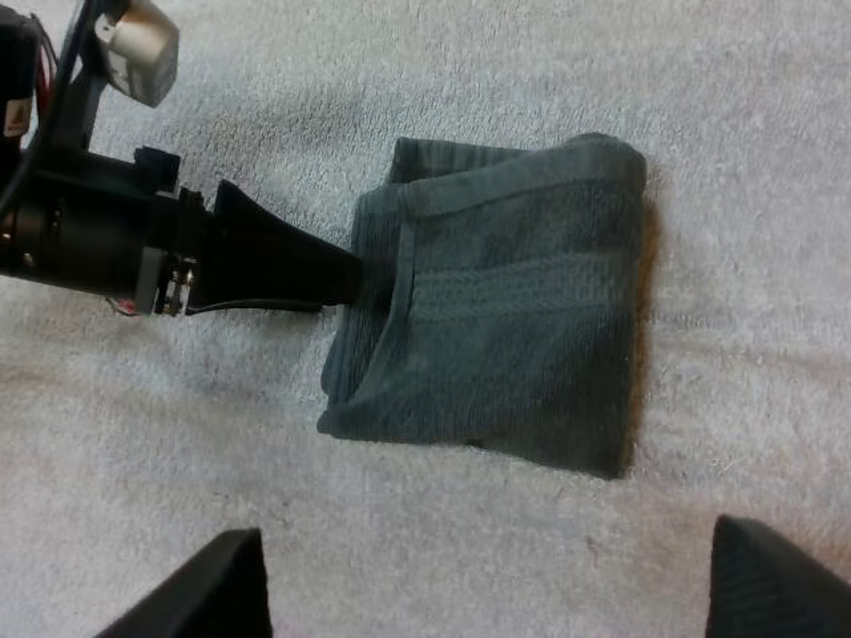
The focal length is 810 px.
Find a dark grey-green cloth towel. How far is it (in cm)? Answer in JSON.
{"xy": [486, 335], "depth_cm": 38.7}
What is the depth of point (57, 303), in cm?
51.0
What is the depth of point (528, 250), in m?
0.39
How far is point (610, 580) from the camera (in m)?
0.34
